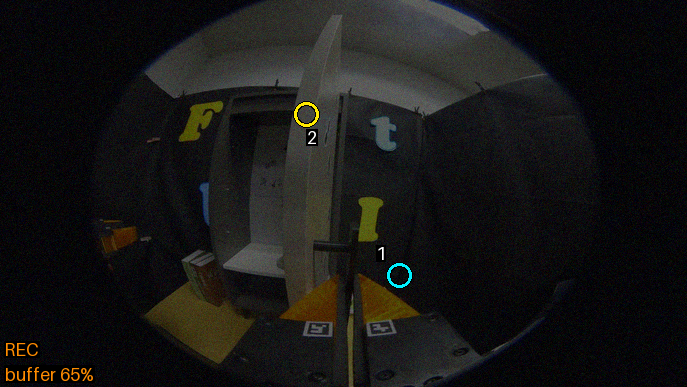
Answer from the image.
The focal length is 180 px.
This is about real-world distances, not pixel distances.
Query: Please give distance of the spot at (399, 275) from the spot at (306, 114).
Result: 150.4cm
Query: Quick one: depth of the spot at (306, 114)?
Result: 13.3cm
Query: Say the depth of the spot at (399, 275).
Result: 128.2cm
